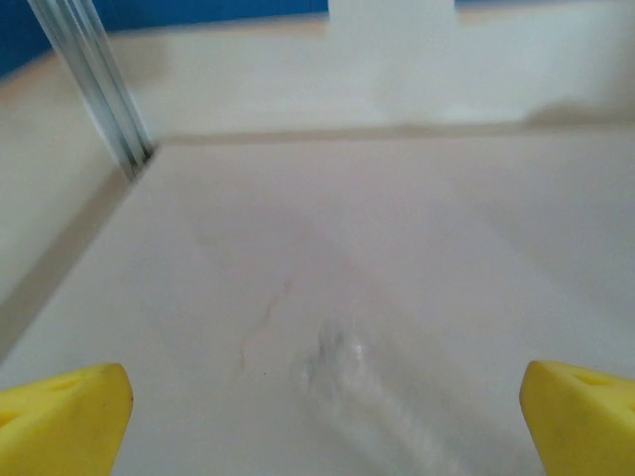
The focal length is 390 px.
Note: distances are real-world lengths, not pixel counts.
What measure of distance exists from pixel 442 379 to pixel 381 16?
1.134ft

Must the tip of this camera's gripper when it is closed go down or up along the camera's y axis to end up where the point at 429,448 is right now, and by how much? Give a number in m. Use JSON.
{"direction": "down", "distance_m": 0.083}

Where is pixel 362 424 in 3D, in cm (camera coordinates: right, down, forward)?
(2.6, 11.0, 22.9)

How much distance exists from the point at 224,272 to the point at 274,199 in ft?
0.328

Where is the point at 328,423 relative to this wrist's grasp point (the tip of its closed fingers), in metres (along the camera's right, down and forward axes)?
(0.005, 0.076, 0.138)

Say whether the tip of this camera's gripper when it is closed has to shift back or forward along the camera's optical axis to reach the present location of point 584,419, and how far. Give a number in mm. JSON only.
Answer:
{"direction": "back", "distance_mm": 22}

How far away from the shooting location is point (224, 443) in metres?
0.229

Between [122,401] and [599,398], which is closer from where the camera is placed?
[599,398]

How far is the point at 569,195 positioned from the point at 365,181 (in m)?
0.188

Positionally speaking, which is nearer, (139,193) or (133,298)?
(133,298)

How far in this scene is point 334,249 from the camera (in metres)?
0.335

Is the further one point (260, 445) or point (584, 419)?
point (260, 445)

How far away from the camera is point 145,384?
26.1 centimetres

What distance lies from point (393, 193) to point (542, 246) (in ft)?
0.449

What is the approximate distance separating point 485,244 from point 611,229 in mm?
104

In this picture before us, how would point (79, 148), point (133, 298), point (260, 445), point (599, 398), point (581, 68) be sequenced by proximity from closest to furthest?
point (599, 398) < point (260, 445) < point (133, 298) < point (581, 68) < point (79, 148)

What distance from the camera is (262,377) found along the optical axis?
25.7 centimetres

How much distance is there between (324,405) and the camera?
0.786 ft

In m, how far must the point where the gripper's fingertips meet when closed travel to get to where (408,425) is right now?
0.160

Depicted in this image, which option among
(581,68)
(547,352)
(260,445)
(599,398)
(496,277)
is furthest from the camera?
(581,68)

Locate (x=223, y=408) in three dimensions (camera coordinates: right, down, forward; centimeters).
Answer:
(-5.9, 10.8, 24.4)

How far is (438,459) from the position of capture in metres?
0.211

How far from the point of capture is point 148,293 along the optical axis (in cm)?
32.1

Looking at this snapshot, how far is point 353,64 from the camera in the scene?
1.398ft

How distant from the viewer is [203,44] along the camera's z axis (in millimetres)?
429

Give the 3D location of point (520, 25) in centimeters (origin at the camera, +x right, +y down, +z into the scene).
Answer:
(20.1, -21.0, 38.3)

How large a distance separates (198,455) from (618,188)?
1.329ft
